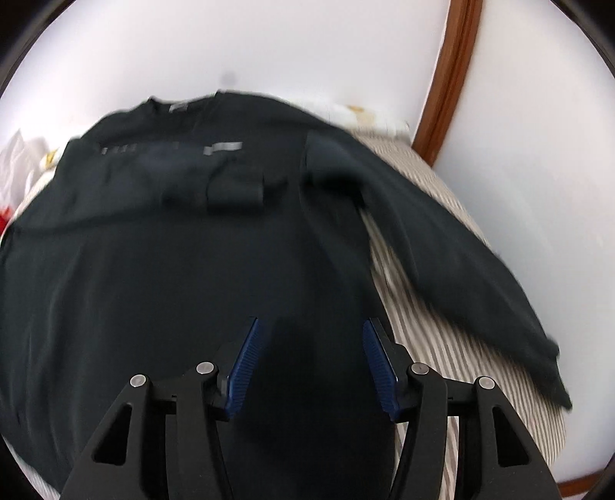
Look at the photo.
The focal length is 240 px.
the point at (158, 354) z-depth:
5.4 in.
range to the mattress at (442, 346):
6.4 in.
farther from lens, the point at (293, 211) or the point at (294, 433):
The point at (293, 211).
